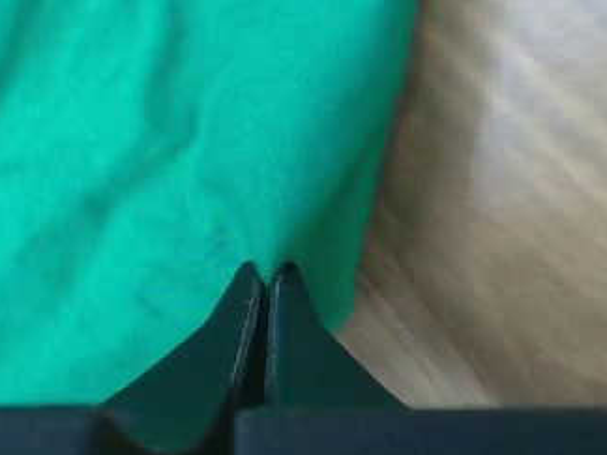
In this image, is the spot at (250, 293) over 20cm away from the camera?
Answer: no
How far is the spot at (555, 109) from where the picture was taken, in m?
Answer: Roughly 0.149m from the viewpoint.
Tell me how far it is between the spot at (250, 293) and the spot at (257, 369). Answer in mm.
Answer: My estimate is 29mm.
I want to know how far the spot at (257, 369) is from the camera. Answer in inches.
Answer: The depth is 3.9in.
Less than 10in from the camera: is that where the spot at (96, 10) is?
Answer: yes
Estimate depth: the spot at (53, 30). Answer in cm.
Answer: Close to 19.6cm.
